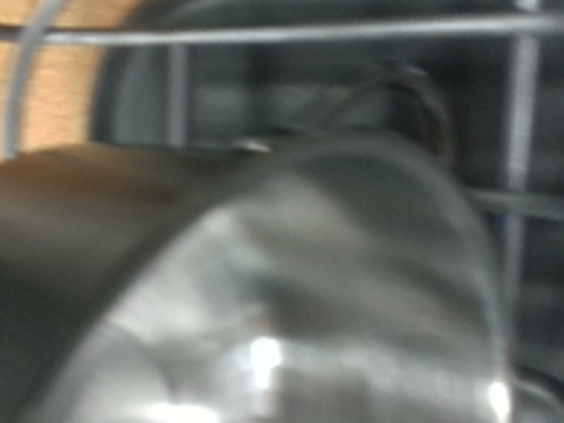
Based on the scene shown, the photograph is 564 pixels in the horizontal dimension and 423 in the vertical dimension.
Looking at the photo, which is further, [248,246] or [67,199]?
[248,246]

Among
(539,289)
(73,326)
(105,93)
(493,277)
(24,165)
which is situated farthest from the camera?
(105,93)

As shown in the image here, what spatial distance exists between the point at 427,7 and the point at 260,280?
6.3 centimetres

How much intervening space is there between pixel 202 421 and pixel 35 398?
0.100 m

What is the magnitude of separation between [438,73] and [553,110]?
0.024 meters

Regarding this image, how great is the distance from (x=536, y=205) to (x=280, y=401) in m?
0.062

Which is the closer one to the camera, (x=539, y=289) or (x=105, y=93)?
(x=539, y=289)

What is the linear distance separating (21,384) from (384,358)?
10.0 centimetres

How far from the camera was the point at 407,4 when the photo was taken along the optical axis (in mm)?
177

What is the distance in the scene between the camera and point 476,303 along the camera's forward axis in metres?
0.153

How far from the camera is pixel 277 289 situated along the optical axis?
0.167 metres

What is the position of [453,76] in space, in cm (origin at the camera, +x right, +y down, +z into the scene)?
(3.4, -2.7, 17.9)

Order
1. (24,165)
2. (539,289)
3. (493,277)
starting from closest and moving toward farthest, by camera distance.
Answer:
(24,165), (493,277), (539,289)

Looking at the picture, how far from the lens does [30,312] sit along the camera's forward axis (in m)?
0.080

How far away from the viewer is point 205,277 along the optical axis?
16.3 cm

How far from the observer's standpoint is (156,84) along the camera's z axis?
215mm

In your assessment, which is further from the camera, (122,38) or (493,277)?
(122,38)

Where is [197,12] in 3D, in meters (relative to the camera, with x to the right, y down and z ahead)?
(-0.020, -0.046, 0.204)

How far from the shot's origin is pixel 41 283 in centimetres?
8.2

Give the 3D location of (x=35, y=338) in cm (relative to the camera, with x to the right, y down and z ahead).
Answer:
(-2.2, 1.1, 7.8)

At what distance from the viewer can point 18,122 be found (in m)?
0.166

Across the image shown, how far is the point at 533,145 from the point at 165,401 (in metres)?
0.085

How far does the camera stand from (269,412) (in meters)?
0.174
